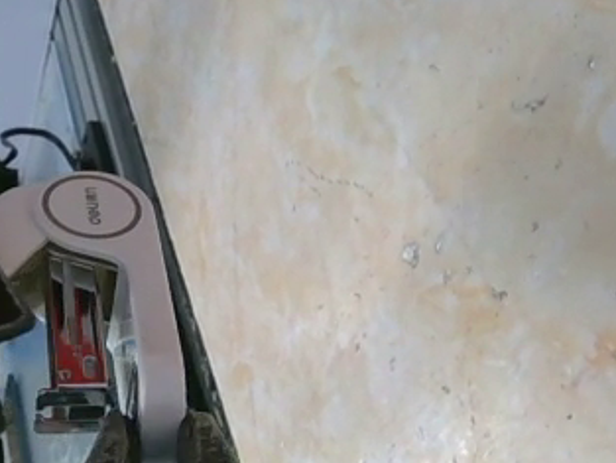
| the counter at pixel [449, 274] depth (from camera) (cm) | 25.5 |
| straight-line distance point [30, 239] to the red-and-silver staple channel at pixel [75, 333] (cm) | 2.4 |
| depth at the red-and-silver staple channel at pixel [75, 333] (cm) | 15.1 |
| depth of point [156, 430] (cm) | 12.6 |
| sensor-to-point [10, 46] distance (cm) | 78.3 |
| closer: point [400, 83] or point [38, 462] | point [400, 83] |
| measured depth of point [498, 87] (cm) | 24.3 |
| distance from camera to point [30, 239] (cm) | 16.0 |
